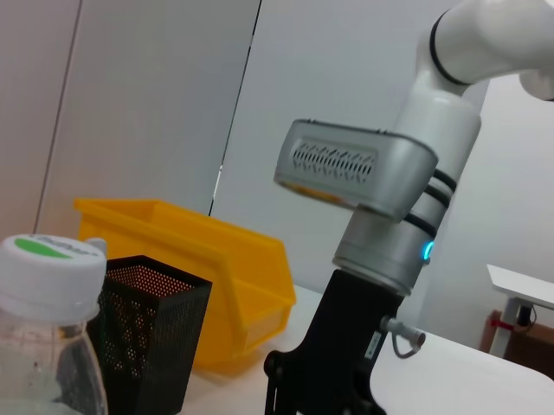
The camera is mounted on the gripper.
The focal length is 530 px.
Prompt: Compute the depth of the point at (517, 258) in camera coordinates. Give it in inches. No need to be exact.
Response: About 101 in from the camera.

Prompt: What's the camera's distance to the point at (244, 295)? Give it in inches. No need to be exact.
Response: The camera is 24 in from the point at (244, 295).

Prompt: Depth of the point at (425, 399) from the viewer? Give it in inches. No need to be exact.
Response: 23 in.

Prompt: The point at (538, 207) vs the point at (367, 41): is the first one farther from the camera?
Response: yes

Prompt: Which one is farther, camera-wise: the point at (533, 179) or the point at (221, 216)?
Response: The point at (533, 179) is further away.

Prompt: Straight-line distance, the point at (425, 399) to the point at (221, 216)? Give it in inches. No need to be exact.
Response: Around 20 in, point to point.

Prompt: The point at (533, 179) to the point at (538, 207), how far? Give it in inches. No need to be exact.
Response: Around 5 in, point to point.

